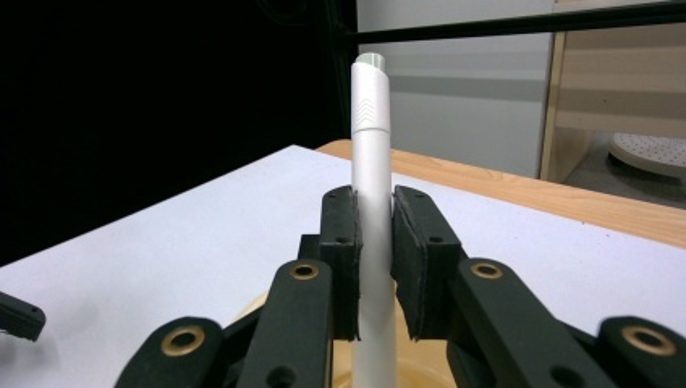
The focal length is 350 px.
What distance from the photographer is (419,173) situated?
0.452 metres

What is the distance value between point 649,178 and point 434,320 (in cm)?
181.7

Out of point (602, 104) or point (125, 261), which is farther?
point (602, 104)

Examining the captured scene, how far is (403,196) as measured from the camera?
0.097 metres

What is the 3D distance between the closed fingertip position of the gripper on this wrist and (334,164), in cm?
36.0

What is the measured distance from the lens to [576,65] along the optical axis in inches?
43.99

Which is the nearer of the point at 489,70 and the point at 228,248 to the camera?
the point at 228,248

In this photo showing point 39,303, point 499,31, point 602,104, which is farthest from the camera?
point 602,104

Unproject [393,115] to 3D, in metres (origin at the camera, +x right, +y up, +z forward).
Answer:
(0.242, 0.366, 1.651)

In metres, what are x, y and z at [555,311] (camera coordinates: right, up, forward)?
(0.131, -0.072, 0.215)

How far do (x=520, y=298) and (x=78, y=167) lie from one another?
3.746ft

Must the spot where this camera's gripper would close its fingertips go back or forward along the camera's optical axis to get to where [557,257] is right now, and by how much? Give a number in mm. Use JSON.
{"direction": "forward", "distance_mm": 142}

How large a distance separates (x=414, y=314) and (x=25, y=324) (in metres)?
0.282

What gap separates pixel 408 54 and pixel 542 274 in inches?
55.74

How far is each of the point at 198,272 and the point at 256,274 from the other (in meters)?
0.056

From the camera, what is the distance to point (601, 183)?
1442mm

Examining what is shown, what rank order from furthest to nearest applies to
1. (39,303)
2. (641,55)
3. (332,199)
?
(641,55) → (39,303) → (332,199)

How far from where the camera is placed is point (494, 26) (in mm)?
925

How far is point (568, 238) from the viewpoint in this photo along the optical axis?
27.1 centimetres

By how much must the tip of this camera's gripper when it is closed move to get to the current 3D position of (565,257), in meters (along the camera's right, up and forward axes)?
(0.153, -0.040, 0.141)

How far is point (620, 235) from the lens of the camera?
26.5 centimetres

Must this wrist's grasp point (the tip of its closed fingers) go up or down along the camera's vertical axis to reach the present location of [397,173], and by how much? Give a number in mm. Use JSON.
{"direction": "up", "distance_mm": 32}

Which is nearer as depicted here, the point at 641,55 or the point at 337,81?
the point at 641,55

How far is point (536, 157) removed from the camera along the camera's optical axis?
131.1 cm

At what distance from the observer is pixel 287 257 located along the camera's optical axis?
304 millimetres

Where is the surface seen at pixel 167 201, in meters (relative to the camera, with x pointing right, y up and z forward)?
(-0.221, -0.010, 0.444)

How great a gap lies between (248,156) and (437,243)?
130.4 centimetres
